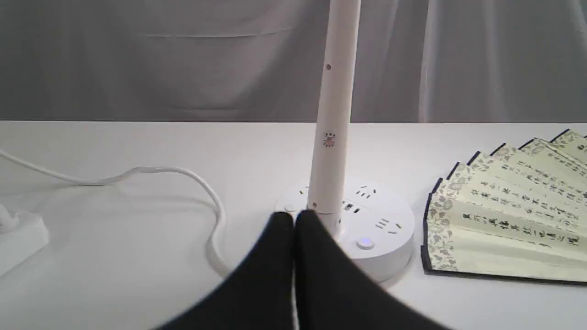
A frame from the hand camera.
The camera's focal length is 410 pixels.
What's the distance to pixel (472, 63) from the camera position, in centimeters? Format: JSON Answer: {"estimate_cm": 143.8}
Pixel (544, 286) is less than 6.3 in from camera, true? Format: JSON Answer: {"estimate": false}
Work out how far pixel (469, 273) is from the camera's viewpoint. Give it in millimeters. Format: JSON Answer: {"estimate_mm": 394}
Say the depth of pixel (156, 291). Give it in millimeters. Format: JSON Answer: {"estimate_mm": 372}
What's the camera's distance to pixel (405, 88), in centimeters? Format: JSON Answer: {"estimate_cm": 144.9}
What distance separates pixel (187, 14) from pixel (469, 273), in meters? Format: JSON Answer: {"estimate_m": 1.266}
